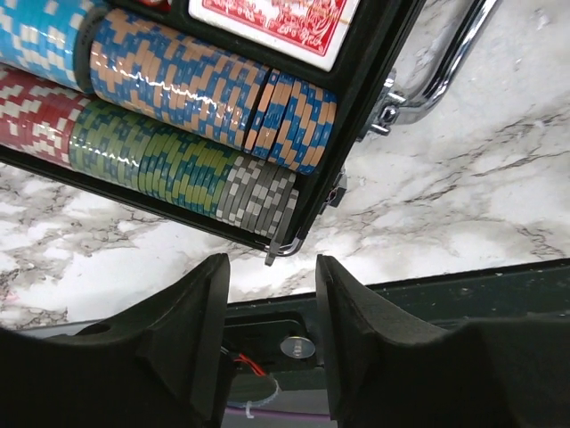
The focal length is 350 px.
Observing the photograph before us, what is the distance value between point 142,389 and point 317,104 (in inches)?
4.78

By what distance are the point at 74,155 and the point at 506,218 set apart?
0.24 m

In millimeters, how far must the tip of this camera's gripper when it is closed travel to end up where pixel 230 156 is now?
58

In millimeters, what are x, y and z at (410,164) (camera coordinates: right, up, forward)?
(70, 31, 200)

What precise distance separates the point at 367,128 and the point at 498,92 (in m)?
0.07

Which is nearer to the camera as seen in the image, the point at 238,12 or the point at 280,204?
the point at 238,12

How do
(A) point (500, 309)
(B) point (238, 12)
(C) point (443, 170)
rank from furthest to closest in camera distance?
(A) point (500, 309) → (C) point (443, 170) → (B) point (238, 12)

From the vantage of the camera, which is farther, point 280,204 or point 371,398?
point 280,204

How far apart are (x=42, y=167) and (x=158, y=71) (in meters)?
0.10

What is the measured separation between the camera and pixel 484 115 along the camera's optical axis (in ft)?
0.59

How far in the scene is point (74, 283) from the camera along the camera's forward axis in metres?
0.29

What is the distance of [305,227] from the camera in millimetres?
188

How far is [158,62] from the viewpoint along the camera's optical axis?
138mm

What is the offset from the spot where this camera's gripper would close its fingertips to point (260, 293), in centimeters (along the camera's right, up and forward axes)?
(-1.5, -4.1, 12.7)

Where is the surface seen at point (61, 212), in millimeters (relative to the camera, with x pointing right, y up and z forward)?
(-163, 4, 249)

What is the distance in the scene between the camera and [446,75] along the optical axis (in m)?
0.16

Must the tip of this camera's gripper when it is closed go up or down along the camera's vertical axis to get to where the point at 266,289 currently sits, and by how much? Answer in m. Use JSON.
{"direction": "down", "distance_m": 0.036}

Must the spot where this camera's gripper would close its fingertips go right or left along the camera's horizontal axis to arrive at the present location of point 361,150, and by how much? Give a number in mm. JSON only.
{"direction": "right", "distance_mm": 48}

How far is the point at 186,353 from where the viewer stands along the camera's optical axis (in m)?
0.09

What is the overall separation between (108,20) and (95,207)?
5.60 inches

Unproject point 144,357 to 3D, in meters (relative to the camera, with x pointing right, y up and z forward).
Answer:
(-0.026, -0.026, 0.064)

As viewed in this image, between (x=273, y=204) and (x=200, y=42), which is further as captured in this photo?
(x=273, y=204)

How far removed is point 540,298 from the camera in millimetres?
248

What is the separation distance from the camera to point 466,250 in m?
0.23

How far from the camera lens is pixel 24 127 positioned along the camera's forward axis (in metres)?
0.16

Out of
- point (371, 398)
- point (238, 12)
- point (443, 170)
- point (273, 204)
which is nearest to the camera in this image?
point (371, 398)

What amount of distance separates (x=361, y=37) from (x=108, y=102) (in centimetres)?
11.9
